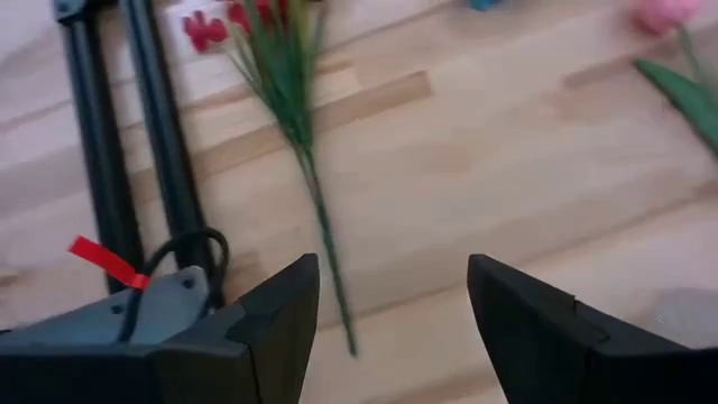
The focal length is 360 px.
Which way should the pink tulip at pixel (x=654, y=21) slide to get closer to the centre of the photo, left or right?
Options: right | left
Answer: left
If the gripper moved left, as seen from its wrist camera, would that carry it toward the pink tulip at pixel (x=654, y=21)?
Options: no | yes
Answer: no
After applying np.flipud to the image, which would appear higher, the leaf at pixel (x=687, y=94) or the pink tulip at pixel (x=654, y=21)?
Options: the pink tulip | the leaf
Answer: the leaf
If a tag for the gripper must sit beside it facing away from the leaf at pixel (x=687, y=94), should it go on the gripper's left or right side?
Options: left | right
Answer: left
